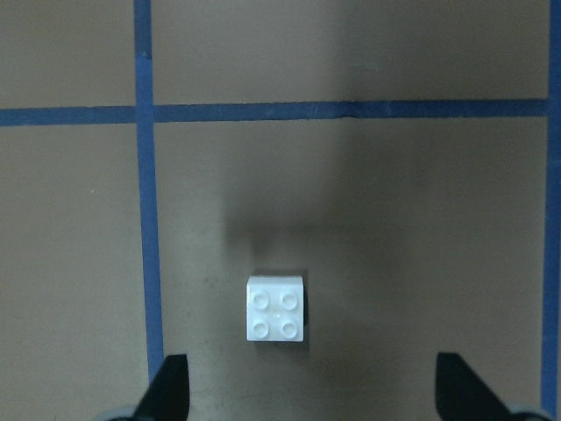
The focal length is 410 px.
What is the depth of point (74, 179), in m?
0.23
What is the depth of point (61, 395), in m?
0.23
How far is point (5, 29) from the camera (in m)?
0.22
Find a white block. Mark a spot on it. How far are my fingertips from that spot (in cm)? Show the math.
Where the fingertips would meet: at (314, 357), depth ≈ 16.0 cm
White block: at (275, 297), depth ≈ 22.0 cm
Ahead = object depth - fingertip depth = 22.0 - 16.0 = 6.0 cm
Right of the fingertips ≈ -1.7 cm
Down from the fingertips ≈ -1.1 cm
Straight-line distance = sqrt(ahead^2 + right^2 + down^2) = sqrt(6.0^2 + (-1.7)^2 + (-1.1)^2) = 6.3 cm
